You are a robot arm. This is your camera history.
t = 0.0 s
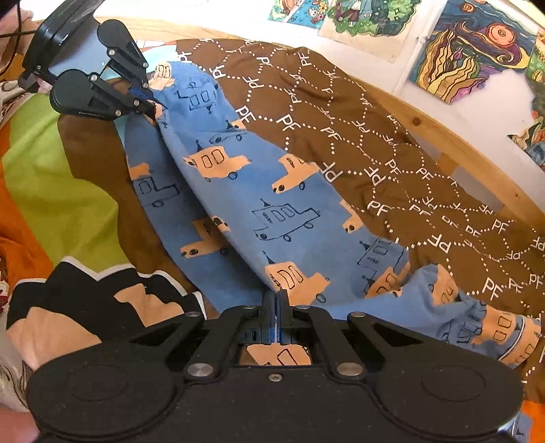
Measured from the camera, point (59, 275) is 4.5 inches away.
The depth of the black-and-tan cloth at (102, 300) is 5.0 inches.
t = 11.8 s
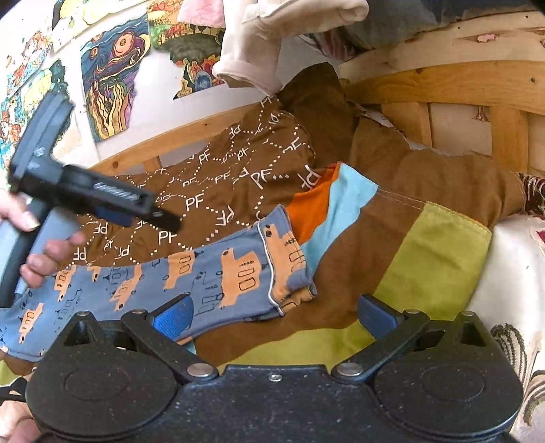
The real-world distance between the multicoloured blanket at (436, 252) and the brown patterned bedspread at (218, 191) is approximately 13.7 inches.
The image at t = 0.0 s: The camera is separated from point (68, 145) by 7.7 inches.
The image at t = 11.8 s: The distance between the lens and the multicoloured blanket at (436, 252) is 4.7 inches.
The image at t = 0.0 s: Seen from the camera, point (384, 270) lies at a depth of 9.5 inches.
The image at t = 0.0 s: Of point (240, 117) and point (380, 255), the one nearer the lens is point (380, 255).
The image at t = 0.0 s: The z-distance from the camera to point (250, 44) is 16.5 inches.
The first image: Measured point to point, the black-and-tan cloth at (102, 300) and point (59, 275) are 1.3 inches apart.
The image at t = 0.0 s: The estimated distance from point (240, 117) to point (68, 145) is 10.0 inches.
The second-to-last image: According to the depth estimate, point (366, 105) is 17.7 inches from the camera.
